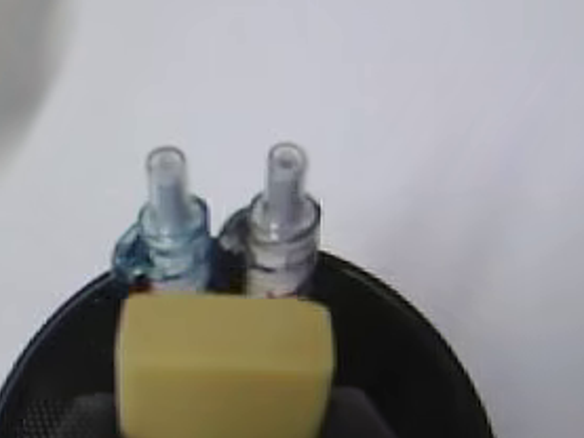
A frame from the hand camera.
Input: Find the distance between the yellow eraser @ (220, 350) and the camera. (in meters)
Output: 0.105
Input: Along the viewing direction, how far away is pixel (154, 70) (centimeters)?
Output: 26.9
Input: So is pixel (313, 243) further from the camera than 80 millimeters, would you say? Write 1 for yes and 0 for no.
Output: 1
